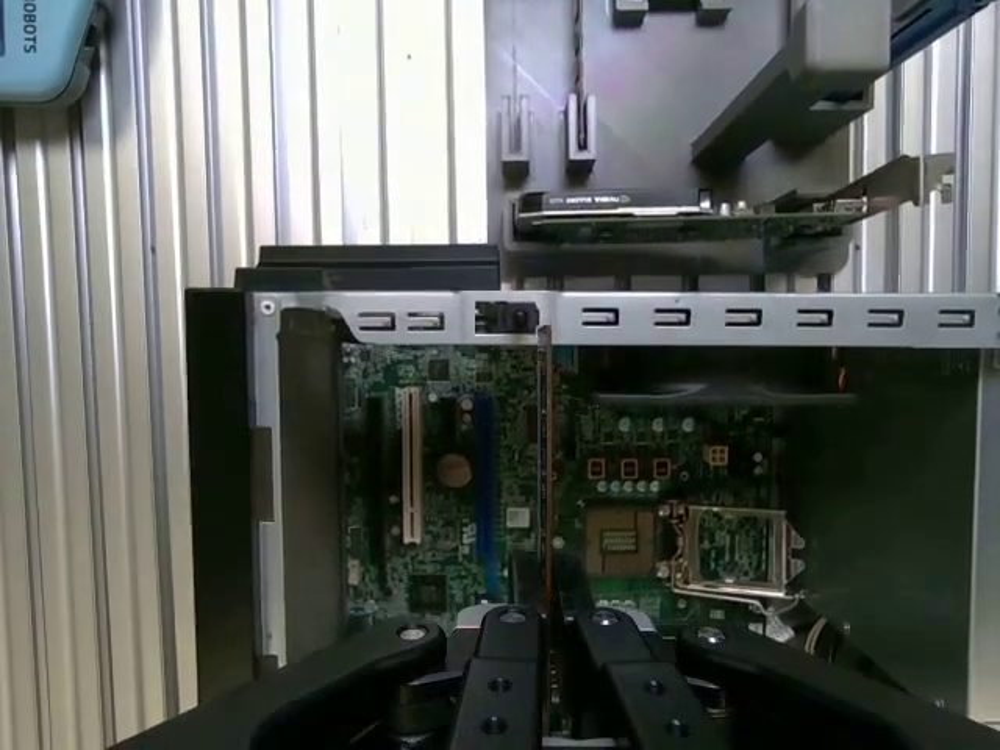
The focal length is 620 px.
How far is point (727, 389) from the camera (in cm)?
20.5
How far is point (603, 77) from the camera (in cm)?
34.4
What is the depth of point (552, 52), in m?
0.344
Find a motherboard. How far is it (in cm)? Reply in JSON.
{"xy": [667, 514], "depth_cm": 35.1}
